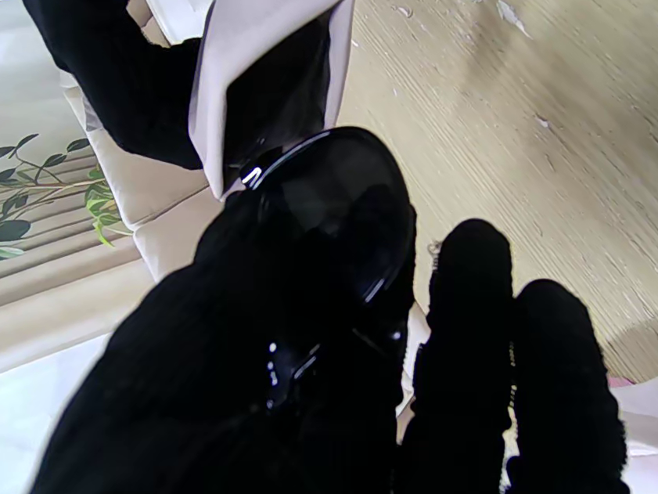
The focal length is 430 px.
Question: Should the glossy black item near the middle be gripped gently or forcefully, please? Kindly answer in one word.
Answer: Gently

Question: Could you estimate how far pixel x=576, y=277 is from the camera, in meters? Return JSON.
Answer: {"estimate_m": 0.314}

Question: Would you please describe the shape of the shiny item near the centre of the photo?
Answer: It has a smooth, rounded, roughly oval outline.

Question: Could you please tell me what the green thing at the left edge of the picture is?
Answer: It is a leafy plant.

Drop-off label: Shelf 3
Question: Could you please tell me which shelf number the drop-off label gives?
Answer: The label gives shelf 3.

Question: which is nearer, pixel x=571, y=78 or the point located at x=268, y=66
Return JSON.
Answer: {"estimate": "point located at x=268, y=66"}

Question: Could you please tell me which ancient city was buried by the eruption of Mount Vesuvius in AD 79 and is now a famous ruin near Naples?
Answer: Pompeii was buried by that eruption, as was nearby Herculaneum.

